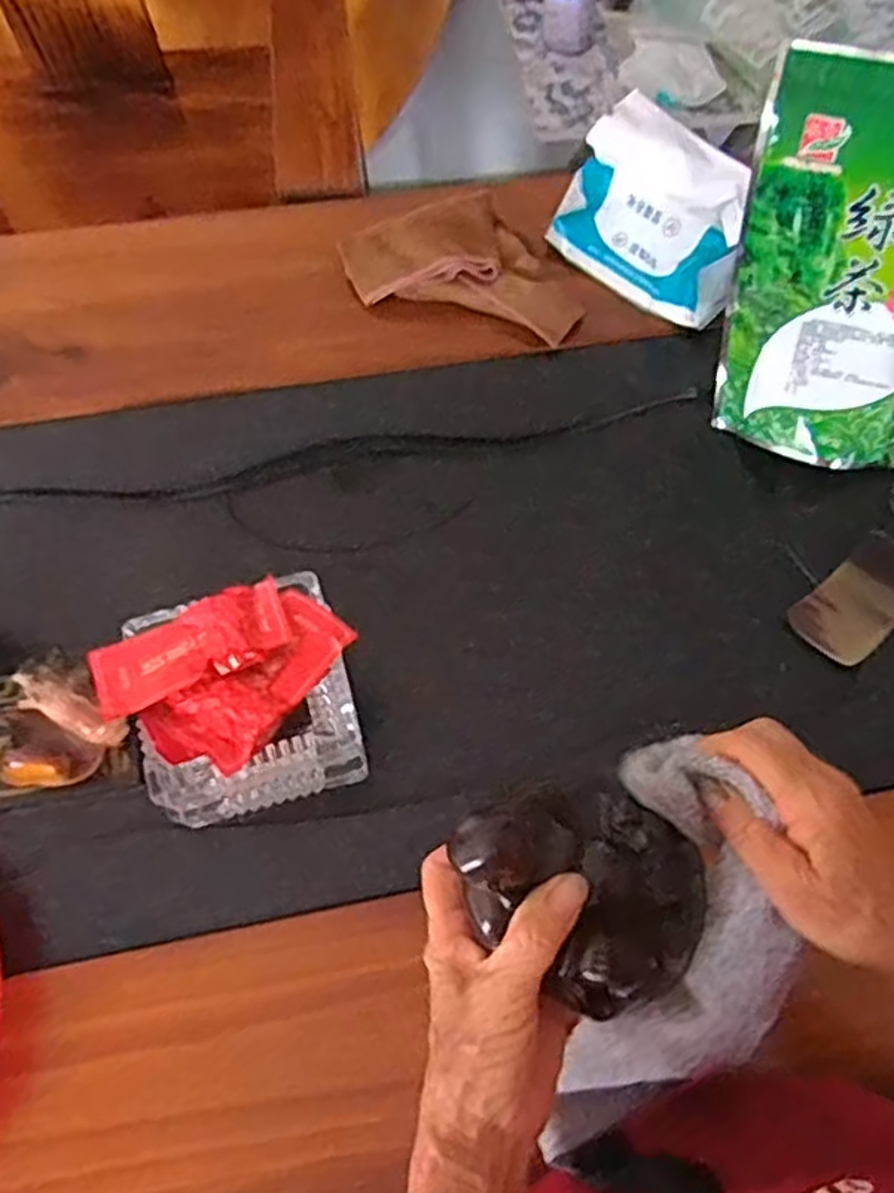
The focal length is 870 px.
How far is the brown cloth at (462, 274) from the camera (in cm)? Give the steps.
Opposite edges: (339, 252), (582, 308)
Actual size ≈ 20.6 cm
Apparent size = √((582 - 339)² + (308 - 252)²) = 249 px
Distance from the camera = focal length · actual size / apparent size = 870 · 20.6 / 249 = 72.0 cm
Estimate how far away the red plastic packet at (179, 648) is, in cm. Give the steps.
Opposite edges: (95, 687), (280, 602)
Actual size ≈ 12.0 cm
Apparent size = √((280 - 95)² + (687 - 602)²) = 204 px
Distance from the camera = focal length · actual size / apparent size = 870 · 12.0 / 204 = 51.2 cm
